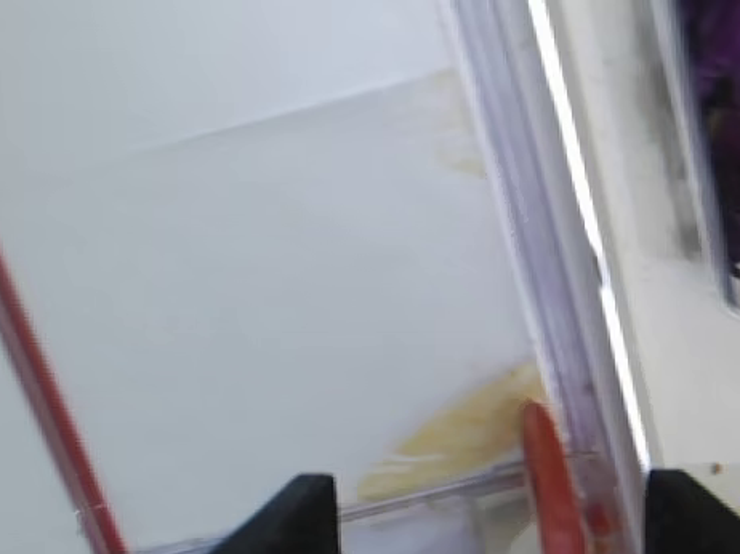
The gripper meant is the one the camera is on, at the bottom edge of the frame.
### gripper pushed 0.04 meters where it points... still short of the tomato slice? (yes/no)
Yes

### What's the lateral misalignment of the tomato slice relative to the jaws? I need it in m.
About 0.021 meters right.

